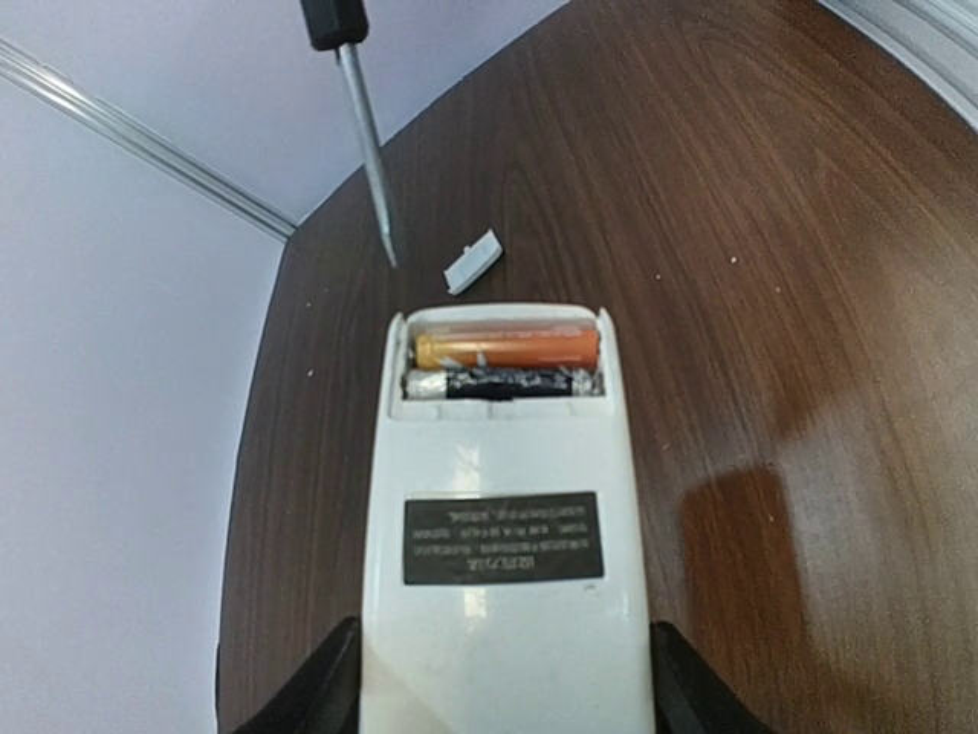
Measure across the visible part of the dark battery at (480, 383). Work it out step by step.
True span: about 4.2 cm
Endpoints: (405, 383), (595, 383)
Apparent span = 595 - 405 = 190 px
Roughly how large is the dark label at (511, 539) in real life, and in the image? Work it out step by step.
True span: about 3.6 cm
Endpoints: (404, 544), (599, 535)
Apparent span = sqrt((599 - 404)^2 + (544 - 535)^2) = 195 px
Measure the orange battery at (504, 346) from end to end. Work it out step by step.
True span: about 4.2 cm
Endpoints: (416, 346), (596, 346)
Apparent span = 596 - 416 = 180 px
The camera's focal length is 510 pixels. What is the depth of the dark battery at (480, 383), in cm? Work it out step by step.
Distance from the camera = focal length * true span / apparent span = 510 * 4.2 / 190 = 11.3 cm
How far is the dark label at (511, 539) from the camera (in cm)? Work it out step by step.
Distance from the camera = focal length * true span / apparent span = 510 * 3.6 / 195 = 9.4 cm
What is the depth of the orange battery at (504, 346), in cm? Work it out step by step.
Distance from the camera = focal length * true span / apparent span = 510 * 4.2 / 180 = 11.9 cm
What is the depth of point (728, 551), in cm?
18.7
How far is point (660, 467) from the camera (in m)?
0.221
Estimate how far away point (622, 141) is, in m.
0.322
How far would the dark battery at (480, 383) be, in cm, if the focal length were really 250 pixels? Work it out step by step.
Distance from the camera = focal length * true span / apparent span = 250 * 4.2 / 190 = 5.5 cm
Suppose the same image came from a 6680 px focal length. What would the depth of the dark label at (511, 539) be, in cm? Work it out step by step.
Distance from the camera = focal length * true span / apparent span = 6680 * 3.6 / 195 = 123.3 cm
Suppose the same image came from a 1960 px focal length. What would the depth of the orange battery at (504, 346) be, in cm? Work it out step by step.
Distance from the camera = focal length * true span / apparent span = 1960 * 4.2 / 180 = 45.7 cm
